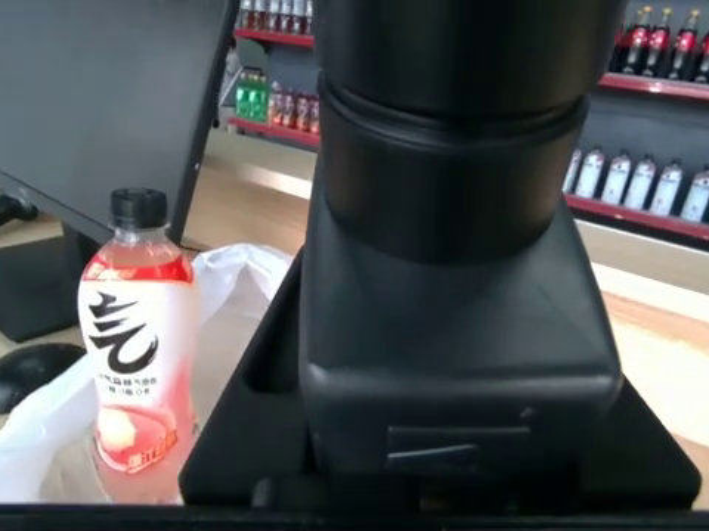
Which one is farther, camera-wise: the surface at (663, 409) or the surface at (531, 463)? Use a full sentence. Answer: Of the surface at (663, 409) and the surface at (531, 463), the one with the larger depth is the surface at (663, 409).
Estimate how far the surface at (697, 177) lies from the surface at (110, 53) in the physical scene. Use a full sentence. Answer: As the crow flies, the surface at (110, 53) to the surface at (697, 177) is 162.6 centimetres.
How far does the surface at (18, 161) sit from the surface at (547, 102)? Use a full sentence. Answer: The actual distance between the surface at (547, 102) and the surface at (18, 161) is close to 63.6 centimetres.
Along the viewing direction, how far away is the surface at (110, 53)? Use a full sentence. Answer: The surface at (110, 53) has a depth from the camera of 44.2 centimetres.
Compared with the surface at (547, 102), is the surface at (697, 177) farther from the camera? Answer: Yep
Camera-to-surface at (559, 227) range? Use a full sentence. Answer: Relative to the camera, the surface at (559, 227) sits at a depth of 7.3 centimetres.
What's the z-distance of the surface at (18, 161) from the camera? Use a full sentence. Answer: The surface at (18, 161) sits 54.7 centimetres from the camera.
